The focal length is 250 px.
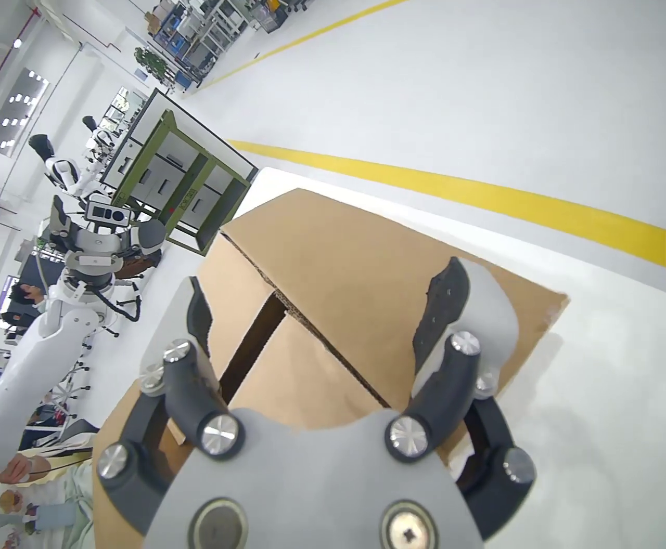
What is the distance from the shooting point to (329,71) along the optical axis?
202.6 centimetres

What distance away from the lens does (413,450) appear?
0.052m

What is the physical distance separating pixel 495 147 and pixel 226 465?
4.223 feet

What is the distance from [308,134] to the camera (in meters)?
1.870

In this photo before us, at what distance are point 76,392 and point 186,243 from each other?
2870 millimetres

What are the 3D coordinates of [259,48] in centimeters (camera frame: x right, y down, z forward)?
(-91.6, -322.5, 349.3)

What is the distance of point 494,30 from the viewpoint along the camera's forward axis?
1.147 m

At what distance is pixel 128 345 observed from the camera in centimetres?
248.7

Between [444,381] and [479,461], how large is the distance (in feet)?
0.078

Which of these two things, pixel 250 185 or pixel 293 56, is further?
pixel 293 56

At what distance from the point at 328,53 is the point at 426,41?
107.7cm

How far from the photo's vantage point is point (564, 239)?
0.708m

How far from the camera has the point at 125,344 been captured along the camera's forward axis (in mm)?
2534

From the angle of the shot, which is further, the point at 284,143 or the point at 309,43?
the point at 309,43

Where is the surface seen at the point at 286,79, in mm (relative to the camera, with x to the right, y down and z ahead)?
(-366, -1940, 2500)

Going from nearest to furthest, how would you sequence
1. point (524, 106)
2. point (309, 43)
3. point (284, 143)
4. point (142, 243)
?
point (142, 243) → point (524, 106) → point (284, 143) → point (309, 43)

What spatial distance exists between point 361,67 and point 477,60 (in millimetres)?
896

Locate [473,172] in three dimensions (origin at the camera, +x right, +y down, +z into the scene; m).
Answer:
(0.632, -0.389, 0.991)

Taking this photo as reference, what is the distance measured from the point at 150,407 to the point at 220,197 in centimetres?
202.7

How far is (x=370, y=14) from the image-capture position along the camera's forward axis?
6.446ft

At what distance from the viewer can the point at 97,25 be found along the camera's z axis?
4186 mm

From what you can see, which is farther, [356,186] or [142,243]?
[356,186]

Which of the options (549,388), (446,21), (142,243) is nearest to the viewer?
(549,388)
